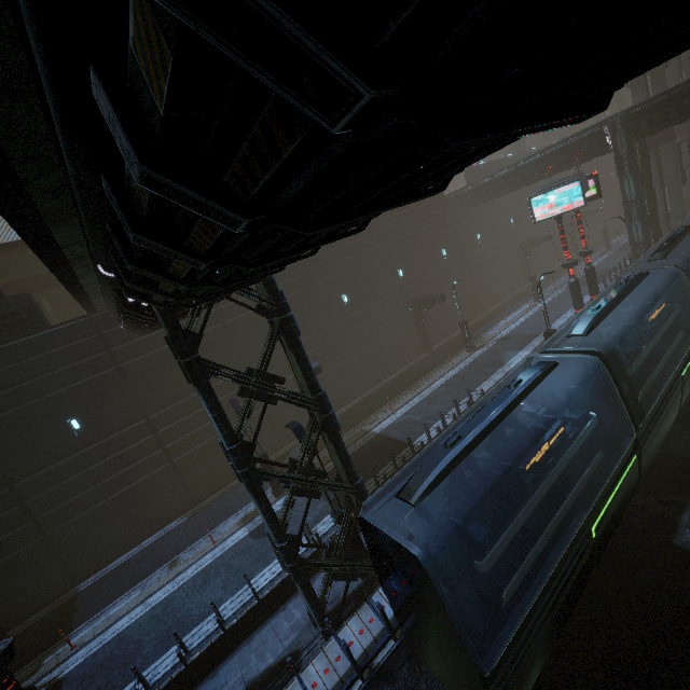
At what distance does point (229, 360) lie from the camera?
70.2 ft

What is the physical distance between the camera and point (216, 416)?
8180mm

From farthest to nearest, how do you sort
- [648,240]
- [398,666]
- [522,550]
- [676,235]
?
[648,240], [676,235], [398,666], [522,550]

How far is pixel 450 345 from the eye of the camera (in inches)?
1171

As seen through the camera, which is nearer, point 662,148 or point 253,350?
point 253,350

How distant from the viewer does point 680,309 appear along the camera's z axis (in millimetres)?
14508

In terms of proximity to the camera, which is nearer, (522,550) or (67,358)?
(522,550)

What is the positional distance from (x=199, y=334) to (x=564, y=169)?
30.1m

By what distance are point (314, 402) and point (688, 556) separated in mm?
11251

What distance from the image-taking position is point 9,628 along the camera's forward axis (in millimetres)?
15961

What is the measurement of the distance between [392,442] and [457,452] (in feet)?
37.5

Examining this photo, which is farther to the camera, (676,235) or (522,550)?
(676,235)

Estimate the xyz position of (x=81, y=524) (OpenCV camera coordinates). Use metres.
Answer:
(-13.11, 8.93, 17.16)

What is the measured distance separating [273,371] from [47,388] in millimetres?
11372

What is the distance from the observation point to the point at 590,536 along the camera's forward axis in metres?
8.68

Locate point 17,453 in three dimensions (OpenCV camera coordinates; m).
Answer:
(-15.26, 5.05, 16.09)

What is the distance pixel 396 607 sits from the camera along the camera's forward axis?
27.0 ft

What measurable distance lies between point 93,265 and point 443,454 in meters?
10.2

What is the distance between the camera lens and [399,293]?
28.9m

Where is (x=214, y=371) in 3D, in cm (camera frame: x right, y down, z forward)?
(-308, 62, 812)

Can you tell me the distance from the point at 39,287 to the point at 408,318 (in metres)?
28.4

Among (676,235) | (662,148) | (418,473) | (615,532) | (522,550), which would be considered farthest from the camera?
(662,148)

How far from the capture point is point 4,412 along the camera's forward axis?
1586 cm
